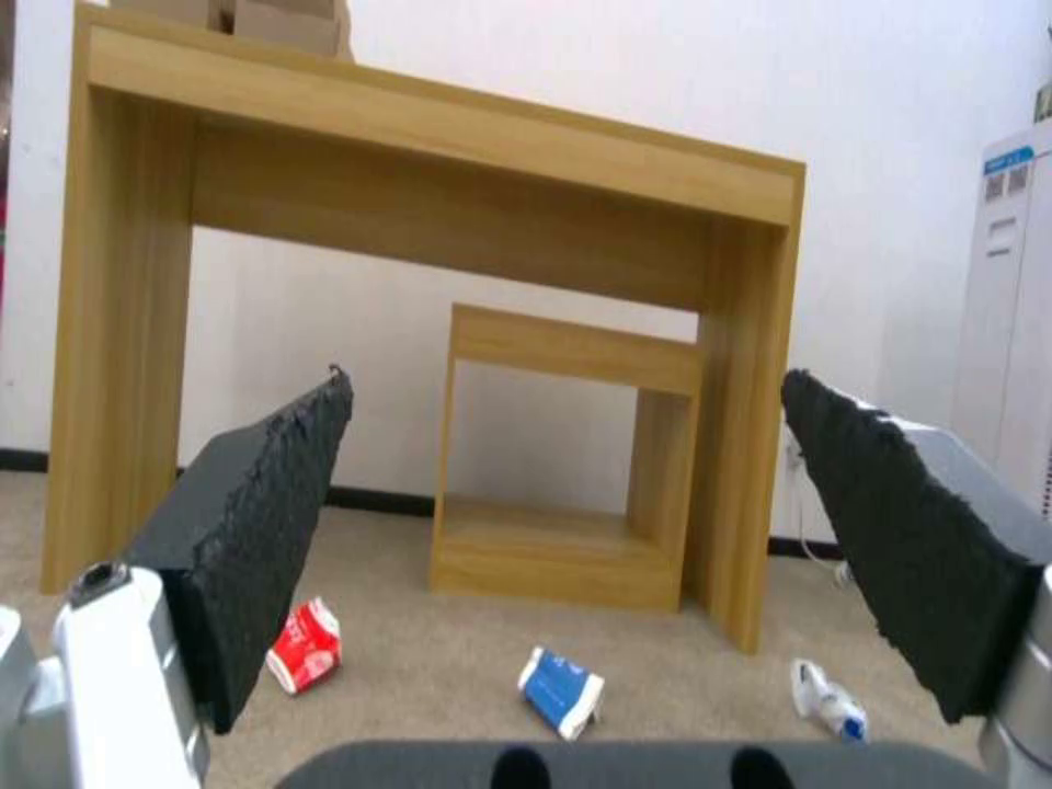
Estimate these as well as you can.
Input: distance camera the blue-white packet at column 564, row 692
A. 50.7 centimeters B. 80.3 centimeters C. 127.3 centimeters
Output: B. 80.3 centimeters
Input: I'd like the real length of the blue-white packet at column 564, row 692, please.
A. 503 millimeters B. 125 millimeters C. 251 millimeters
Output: B. 125 millimeters
